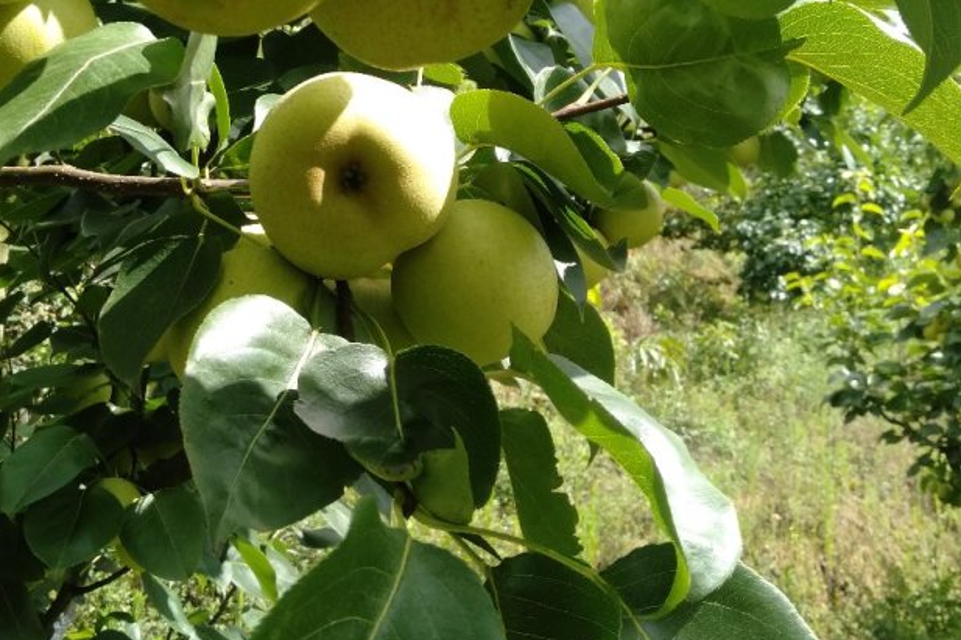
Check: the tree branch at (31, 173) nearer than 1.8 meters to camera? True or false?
True.
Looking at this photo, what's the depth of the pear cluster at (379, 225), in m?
About 0.641 meters from the camera.
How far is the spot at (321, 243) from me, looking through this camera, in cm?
Close to 64.5 centimeters.
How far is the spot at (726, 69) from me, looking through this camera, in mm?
Maybe 696 millimeters.
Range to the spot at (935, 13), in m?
0.520 meters from the camera.
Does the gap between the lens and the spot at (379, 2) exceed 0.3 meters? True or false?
True.
